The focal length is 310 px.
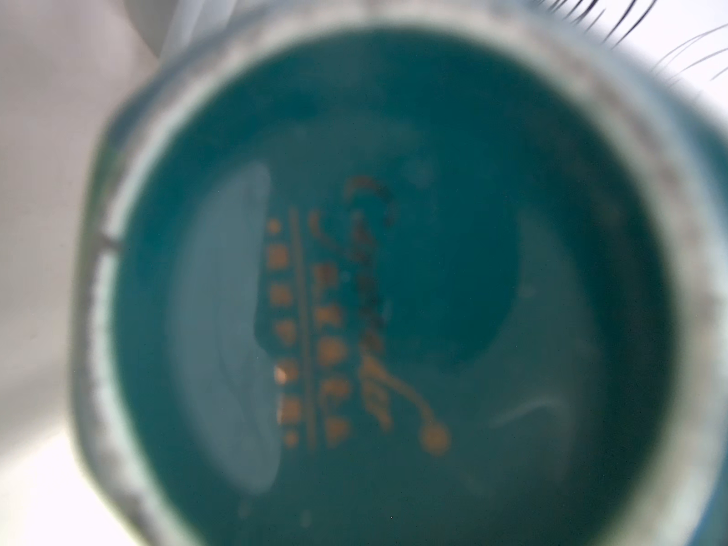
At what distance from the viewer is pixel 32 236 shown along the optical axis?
11.3 cm

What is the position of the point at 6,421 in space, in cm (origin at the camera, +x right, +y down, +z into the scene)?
(-12.9, 5.0, 10.5)

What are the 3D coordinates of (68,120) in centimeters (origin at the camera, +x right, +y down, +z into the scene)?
(-12.3, -5.9, 12.3)

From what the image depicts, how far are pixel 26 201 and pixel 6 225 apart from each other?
11mm

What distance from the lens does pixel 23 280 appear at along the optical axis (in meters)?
0.111

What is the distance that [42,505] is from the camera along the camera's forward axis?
10.9cm

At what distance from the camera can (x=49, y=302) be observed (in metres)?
0.115

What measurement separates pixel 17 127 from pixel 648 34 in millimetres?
627

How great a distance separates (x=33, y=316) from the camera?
0.112 meters

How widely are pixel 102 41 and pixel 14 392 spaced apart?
0.140 m

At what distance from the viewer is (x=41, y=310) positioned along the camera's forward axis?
0.113 m

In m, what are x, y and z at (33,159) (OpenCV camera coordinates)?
(-0.129, -0.041, 0.115)

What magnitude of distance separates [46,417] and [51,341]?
0.027m

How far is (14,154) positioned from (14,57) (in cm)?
3.6

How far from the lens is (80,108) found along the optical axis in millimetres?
126

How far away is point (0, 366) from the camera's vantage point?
10.5cm

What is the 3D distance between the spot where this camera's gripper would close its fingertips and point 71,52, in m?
0.186

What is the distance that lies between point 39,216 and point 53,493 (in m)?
0.100

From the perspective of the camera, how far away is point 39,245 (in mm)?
114
